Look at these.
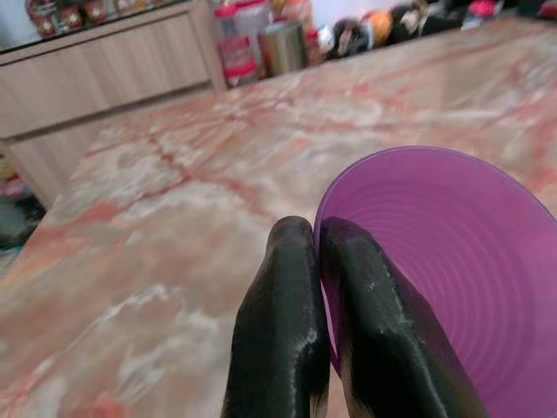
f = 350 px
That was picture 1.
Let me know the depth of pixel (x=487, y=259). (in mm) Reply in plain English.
It's about 123 mm away.
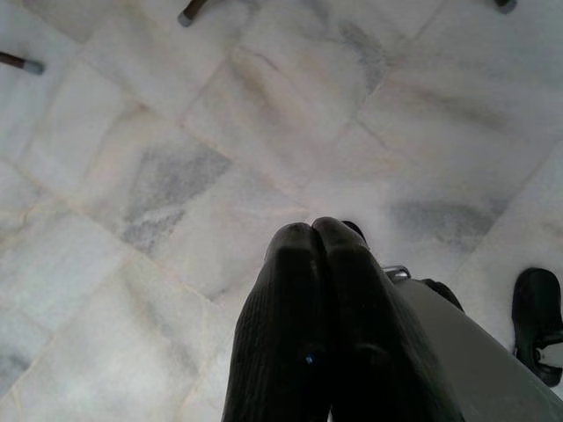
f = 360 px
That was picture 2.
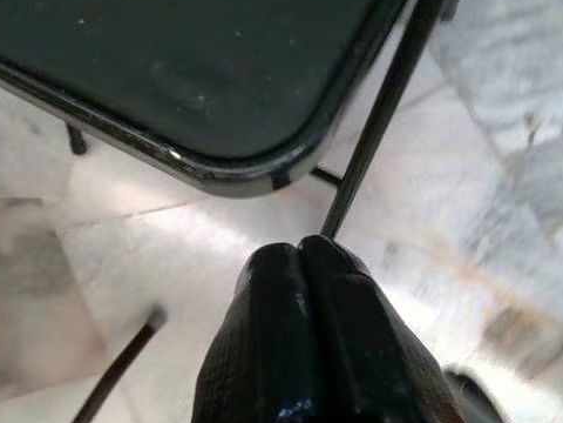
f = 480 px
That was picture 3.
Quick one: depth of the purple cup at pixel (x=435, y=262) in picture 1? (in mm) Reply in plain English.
Depth: 135 mm.
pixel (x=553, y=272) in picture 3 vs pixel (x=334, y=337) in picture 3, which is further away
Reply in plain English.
That would be pixel (x=553, y=272) in picture 3.
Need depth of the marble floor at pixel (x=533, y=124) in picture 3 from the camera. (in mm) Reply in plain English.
Close to 728 mm.
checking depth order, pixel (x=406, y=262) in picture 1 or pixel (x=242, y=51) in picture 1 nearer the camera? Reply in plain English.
Pixel (x=406, y=262) in picture 1 is closer.
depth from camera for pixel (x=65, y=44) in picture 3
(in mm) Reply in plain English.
Pixel (x=65, y=44) in picture 3 sits about 368 mm away.
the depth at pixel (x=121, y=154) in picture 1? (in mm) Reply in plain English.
Somewhere near 603 mm.
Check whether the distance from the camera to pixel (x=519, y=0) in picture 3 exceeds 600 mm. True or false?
True
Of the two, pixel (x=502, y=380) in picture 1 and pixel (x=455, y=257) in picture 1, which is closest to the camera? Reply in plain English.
It's pixel (x=502, y=380) in picture 1.
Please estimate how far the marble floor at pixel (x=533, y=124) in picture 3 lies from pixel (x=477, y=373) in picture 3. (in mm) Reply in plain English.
Around 369 mm, point to point.
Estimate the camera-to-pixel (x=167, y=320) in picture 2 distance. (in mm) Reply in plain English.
Close to 693 mm.
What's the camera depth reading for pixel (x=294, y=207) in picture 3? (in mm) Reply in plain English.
Maybe 729 mm.
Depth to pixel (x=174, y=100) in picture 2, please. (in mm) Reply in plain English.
Roughly 721 mm.
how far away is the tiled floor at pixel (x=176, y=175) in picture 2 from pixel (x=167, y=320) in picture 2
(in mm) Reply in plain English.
About 281 mm, straight-line.
